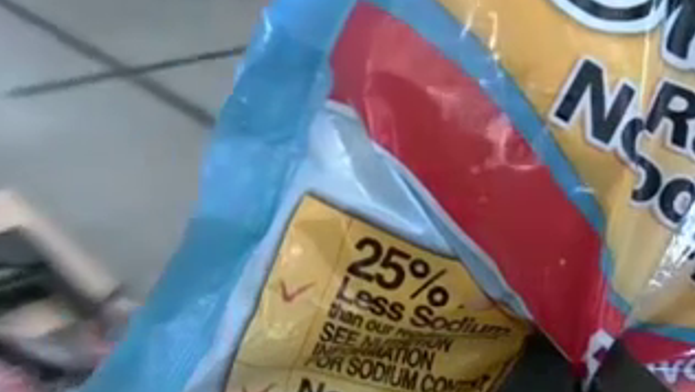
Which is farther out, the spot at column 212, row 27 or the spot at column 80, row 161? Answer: spot at column 212, row 27
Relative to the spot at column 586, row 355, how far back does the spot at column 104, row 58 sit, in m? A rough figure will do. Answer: 3.12
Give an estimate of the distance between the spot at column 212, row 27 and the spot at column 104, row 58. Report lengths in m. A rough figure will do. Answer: 0.63
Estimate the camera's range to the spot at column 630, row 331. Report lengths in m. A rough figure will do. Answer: 0.10
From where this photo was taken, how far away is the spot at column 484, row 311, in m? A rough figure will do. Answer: 0.10
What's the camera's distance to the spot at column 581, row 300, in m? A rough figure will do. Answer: 0.10
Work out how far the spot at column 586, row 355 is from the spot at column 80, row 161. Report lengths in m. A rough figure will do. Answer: 2.50
